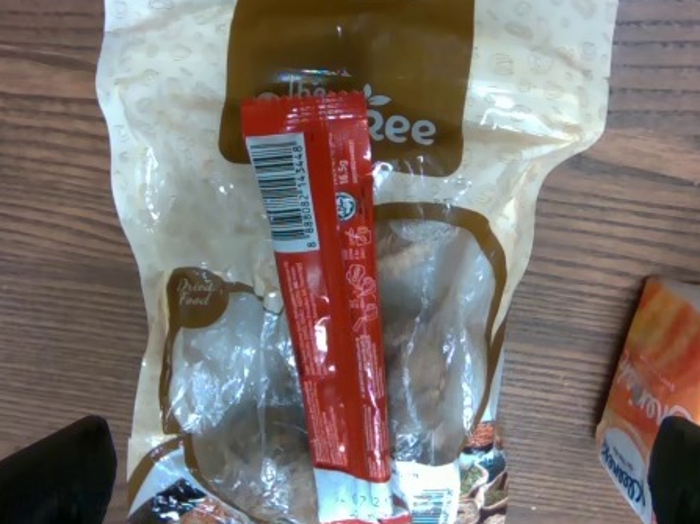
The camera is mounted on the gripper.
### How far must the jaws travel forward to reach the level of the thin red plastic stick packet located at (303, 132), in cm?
6.4 cm.

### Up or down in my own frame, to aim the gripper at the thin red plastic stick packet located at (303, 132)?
Up.

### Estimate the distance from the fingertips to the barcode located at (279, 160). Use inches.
3.0 in.

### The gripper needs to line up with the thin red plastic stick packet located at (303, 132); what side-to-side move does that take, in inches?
0.7 in left.

